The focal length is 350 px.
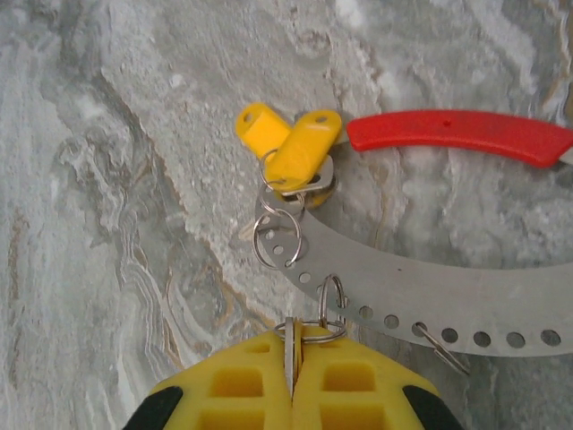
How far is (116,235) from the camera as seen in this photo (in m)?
0.20

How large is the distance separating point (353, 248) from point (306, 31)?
128 mm

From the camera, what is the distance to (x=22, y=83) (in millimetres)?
312

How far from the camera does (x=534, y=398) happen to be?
0.350 feet

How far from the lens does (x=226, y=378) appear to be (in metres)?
0.07

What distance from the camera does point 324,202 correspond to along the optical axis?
0.16 meters

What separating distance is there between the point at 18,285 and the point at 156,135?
0.14 m

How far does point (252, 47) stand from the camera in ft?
0.67

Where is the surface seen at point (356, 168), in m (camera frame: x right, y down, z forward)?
(0.030, -0.021, 0.154)

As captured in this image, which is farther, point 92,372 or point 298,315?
point 92,372

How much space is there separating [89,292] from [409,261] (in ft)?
0.57

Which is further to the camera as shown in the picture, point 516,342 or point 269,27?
point 269,27

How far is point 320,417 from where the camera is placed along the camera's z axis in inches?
2.21

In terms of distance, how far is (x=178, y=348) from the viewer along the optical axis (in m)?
0.16

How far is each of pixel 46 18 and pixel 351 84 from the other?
1.103 feet

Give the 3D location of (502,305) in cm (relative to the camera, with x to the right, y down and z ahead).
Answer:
(6.8, 2.9, 11.0)

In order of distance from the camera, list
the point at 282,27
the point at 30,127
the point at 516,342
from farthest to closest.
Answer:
the point at 30,127 > the point at 282,27 > the point at 516,342

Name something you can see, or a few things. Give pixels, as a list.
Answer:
- curved grey keyring (421, 309)
